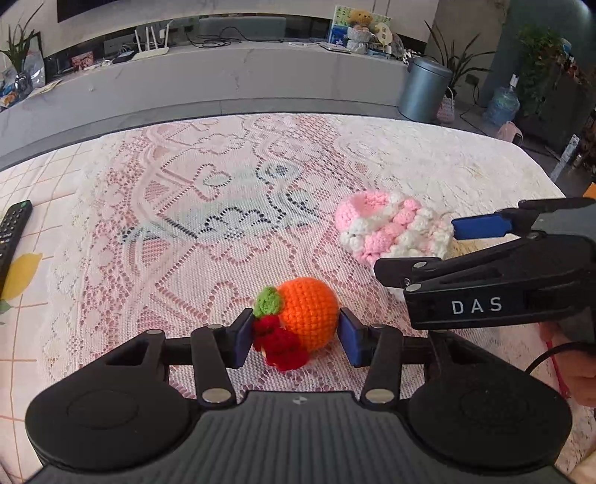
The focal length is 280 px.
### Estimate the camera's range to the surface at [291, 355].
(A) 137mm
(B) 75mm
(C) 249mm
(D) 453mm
(A)

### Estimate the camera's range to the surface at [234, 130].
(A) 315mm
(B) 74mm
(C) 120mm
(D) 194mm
(A)

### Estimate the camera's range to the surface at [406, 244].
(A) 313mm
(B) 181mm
(B)

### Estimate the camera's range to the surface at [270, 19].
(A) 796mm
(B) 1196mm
(B)

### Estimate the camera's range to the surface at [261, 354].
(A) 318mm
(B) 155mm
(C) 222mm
(B)

